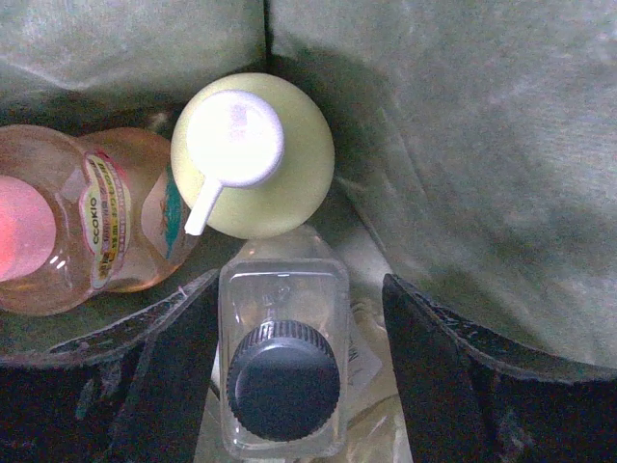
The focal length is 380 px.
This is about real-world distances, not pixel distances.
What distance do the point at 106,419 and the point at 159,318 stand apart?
0.04 m

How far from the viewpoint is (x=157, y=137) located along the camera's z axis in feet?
0.68

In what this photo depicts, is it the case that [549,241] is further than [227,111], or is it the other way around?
[227,111]

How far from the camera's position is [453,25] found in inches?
3.26

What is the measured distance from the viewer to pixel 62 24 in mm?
97

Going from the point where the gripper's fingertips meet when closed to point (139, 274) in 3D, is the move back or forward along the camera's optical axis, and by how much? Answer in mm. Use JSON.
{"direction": "forward", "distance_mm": 19}

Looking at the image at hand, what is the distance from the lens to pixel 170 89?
0.17 meters

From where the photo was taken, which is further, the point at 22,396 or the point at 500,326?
the point at 500,326

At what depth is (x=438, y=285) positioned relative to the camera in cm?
19.8

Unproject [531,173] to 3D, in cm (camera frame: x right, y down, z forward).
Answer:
(5.0, -1.4, 8.4)

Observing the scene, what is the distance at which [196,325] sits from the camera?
0.370 feet

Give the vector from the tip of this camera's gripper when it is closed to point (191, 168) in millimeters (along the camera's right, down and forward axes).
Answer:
(-49, -46, 5)

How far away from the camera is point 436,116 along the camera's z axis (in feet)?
0.36

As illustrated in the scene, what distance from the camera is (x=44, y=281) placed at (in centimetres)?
11.5

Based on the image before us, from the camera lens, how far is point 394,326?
0.438 feet

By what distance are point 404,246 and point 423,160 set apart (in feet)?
0.29

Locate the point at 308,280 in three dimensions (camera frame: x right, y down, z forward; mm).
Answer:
(0, 16, 130)

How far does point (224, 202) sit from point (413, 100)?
8.2 cm

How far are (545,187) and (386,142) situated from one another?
80 mm

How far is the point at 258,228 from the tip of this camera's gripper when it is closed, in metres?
0.04

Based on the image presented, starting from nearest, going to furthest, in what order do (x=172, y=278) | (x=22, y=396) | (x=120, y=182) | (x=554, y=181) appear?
(x=22, y=396)
(x=554, y=181)
(x=120, y=182)
(x=172, y=278)

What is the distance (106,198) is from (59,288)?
32 millimetres

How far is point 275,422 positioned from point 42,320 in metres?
0.13

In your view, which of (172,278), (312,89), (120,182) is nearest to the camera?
(120,182)

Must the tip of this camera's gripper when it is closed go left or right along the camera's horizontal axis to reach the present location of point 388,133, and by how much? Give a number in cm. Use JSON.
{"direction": "right", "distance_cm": 3.1}

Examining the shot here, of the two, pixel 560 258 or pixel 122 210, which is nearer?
pixel 560 258

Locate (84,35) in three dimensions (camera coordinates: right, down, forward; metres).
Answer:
(-0.063, -0.056, 0.106)
